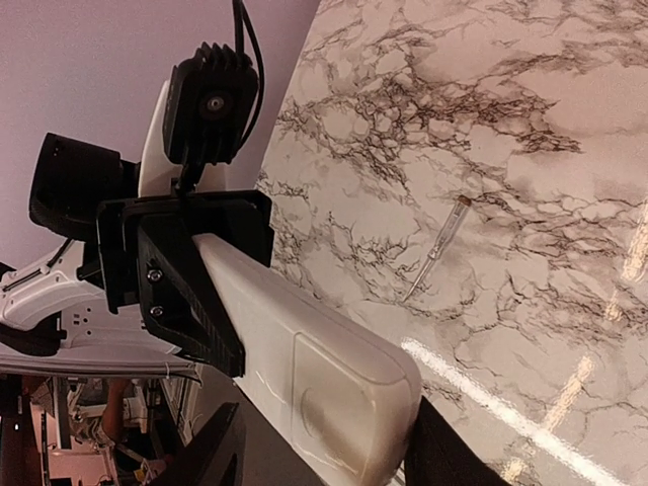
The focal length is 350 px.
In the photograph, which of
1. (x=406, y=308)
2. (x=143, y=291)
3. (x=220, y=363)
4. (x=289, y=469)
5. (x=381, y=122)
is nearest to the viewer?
(x=220, y=363)

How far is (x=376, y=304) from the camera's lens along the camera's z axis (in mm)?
412

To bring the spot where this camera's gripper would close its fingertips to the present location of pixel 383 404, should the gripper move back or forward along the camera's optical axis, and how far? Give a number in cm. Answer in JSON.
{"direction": "back", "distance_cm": 2.3}

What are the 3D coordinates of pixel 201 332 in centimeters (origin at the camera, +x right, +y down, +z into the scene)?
(-5.0, 4.1, 14.6)

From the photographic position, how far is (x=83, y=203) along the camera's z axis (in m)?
0.193

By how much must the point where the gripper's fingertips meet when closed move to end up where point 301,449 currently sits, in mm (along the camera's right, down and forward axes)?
(-7, 17, 6)

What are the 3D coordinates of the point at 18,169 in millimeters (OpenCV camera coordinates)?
(-554, -132, 477)

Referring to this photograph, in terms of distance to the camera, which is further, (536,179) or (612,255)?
(536,179)

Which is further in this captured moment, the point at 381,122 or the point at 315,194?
the point at 315,194

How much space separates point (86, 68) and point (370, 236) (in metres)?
0.574

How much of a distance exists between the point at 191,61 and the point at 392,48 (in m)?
0.409

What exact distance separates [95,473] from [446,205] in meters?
4.012

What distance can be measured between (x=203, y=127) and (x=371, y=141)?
34.4 centimetres

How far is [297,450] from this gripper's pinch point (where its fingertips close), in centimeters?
2.2

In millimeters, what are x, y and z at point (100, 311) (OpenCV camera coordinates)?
(-314, 103, 437)

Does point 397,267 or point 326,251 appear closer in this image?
point 397,267

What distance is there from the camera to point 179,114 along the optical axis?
0.134m

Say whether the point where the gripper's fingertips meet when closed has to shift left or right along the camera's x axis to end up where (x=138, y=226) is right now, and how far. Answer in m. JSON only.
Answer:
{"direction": "left", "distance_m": 0.085}

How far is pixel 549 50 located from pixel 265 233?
0.336 meters

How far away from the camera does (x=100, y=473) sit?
8.349 ft

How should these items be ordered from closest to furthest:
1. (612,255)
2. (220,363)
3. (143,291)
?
1. (220,363)
2. (143,291)
3. (612,255)

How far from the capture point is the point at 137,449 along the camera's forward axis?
2.692m

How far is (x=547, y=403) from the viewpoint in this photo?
238 millimetres

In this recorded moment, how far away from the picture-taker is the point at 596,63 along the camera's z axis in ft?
0.740

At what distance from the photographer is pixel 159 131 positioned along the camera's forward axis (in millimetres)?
155

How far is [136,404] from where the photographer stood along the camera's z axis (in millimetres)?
1200

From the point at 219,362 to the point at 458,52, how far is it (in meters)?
0.412
